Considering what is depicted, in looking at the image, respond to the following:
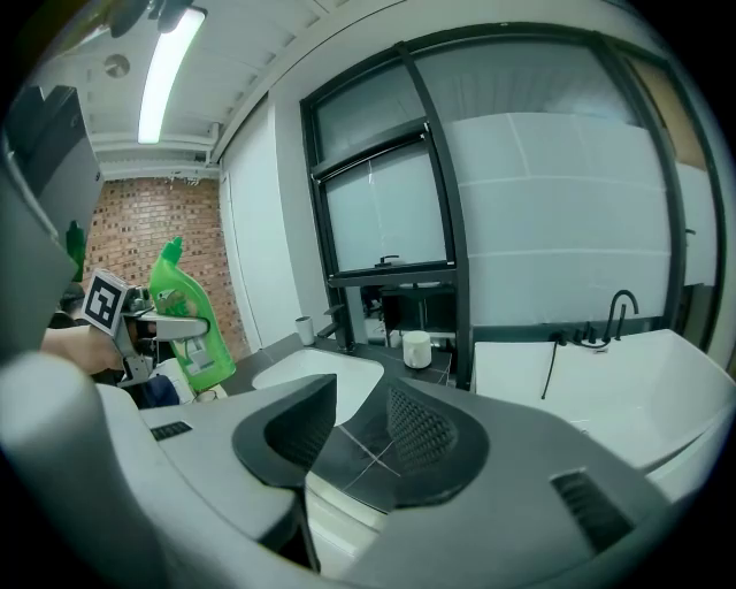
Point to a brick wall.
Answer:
(144, 247)

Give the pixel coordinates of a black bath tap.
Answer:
[612,308]

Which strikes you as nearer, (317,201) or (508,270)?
(508,270)

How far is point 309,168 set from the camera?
44.56 inches

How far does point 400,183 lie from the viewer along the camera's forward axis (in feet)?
3.058

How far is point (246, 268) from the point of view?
4.811 feet

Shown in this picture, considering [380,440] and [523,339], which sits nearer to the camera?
[380,440]

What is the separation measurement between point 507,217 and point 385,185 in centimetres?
72.3

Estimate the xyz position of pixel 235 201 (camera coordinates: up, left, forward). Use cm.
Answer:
(90.1, 128.0, 137.3)

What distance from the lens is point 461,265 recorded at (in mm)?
821

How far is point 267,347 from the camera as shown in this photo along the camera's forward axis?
0.767 meters

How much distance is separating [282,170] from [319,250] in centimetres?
62.3

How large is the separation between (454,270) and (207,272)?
2.348 m

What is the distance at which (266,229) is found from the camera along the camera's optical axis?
113.4 cm

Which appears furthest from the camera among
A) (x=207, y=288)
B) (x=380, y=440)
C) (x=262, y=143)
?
(x=207, y=288)

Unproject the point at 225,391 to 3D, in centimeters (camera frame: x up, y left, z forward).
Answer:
(-34.0, 47.4, 45.4)

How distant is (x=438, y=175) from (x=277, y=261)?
113.9 centimetres

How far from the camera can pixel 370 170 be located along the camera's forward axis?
99.6 cm

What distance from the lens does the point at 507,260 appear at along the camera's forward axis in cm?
76.4
